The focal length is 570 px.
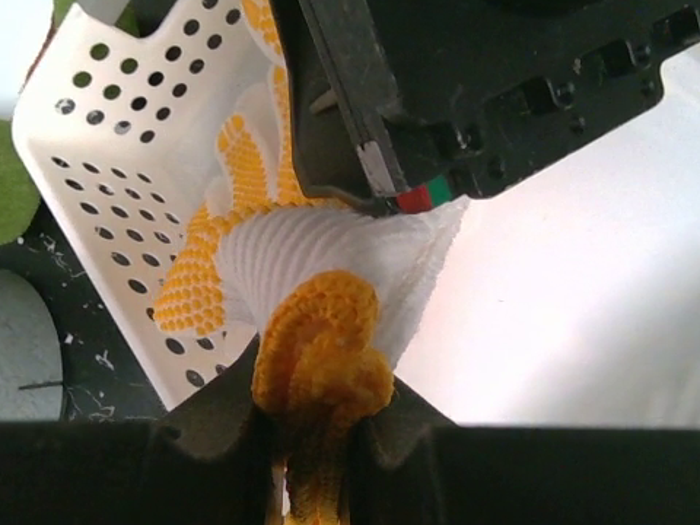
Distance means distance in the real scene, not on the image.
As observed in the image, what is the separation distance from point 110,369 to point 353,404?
27.3 centimetres

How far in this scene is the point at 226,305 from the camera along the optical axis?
15.0cm

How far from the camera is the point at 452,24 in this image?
0.253 ft

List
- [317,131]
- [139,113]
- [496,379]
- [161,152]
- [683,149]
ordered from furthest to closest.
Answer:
1. [161,152]
2. [139,113]
3. [496,379]
4. [683,149]
5. [317,131]

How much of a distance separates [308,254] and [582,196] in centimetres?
13.4

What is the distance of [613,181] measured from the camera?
207 millimetres

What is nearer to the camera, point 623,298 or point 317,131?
point 317,131

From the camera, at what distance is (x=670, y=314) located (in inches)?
7.78

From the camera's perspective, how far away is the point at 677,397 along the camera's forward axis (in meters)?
0.196

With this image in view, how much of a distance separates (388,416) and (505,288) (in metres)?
0.148

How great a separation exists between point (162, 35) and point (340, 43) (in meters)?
0.201

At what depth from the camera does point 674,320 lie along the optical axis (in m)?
0.197

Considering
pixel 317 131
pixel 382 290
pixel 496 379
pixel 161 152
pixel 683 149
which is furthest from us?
pixel 161 152

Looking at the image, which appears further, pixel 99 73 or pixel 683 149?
pixel 99 73

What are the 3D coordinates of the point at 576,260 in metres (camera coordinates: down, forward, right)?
(-0.001, 0.211, 0.082)

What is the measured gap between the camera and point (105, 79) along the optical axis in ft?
0.808

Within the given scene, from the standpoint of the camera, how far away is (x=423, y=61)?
0.076 meters

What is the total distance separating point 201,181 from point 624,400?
21.0 centimetres

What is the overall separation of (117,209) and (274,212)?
0.478ft

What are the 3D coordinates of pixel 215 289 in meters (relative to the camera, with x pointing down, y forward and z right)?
(0.007, 0.152, -0.036)

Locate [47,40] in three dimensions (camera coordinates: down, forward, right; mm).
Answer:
(-154, 379, -209)

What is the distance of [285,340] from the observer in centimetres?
9.5
